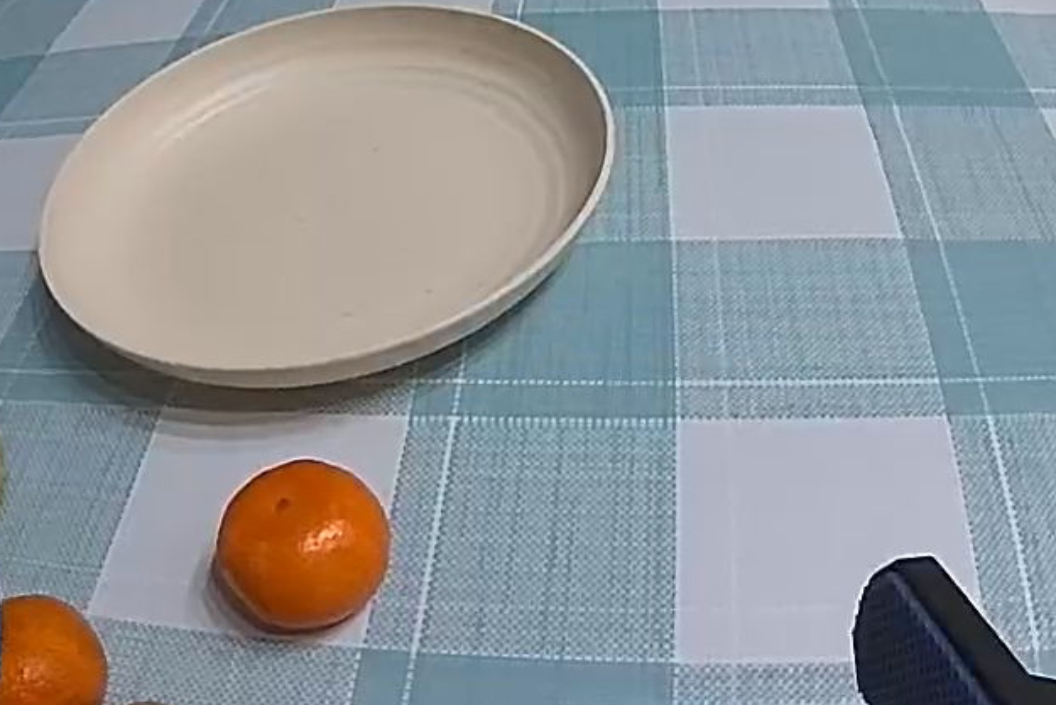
For a 81 mm opening, is the lone orange narrow enough?
Answer:
Yes.
What is the distance between the camera and the lone orange? I need it in mm. No need to be exact.
Answer:
228
